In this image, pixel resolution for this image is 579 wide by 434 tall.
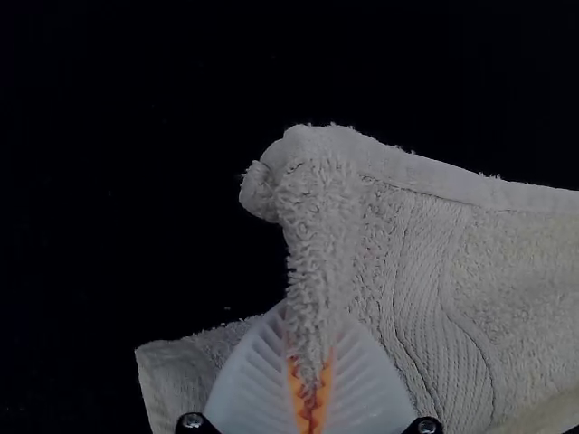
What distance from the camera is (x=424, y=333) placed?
15.4 centimetres

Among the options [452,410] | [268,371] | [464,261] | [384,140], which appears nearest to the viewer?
[268,371]

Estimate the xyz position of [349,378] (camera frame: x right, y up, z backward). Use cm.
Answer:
(0.7, -3.3, -10.2)

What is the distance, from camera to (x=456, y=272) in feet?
0.541

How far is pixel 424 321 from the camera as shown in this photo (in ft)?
0.509

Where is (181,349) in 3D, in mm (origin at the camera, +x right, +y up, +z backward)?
(-45, -42, -158)

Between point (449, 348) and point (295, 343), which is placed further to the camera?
point (449, 348)

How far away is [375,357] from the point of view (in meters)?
0.107

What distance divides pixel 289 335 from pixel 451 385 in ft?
0.223

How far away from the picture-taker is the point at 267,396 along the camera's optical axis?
9.8 cm

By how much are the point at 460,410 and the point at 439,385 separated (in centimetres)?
1.2

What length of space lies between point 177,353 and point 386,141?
0.475 ft

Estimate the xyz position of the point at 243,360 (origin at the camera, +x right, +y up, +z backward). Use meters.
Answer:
(-0.015, -0.029, -0.103)

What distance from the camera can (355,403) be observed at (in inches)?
3.81

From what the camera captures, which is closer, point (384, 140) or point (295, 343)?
point (295, 343)

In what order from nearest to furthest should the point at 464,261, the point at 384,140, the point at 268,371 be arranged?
1. the point at 268,371
2. the point at 464,261
3. the point at 384,140

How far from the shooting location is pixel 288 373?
104 mm

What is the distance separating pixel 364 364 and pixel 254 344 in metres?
0.024

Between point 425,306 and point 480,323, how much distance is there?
0.87 inches

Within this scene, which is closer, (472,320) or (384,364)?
(384,364)

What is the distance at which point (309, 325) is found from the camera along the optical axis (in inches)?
4.41

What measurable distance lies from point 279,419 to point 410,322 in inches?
2.79

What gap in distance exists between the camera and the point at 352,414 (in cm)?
9.4
